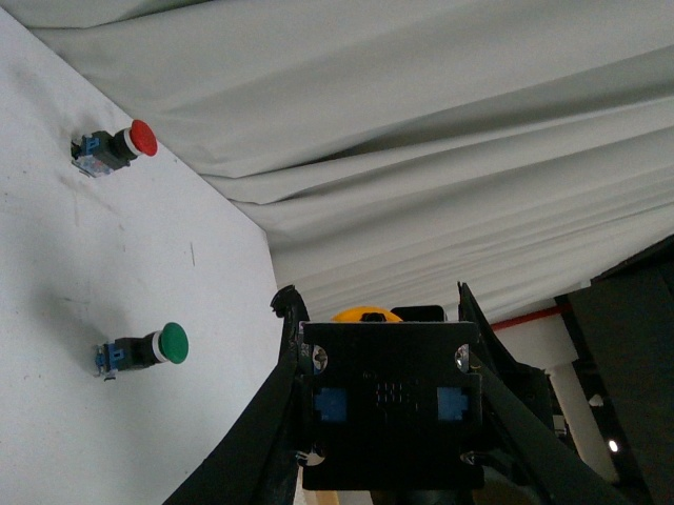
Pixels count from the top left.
Q: what is distance of the red button to the camera
[m] Format: JSON
A: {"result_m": 0.422}
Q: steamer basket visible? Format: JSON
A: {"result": false}
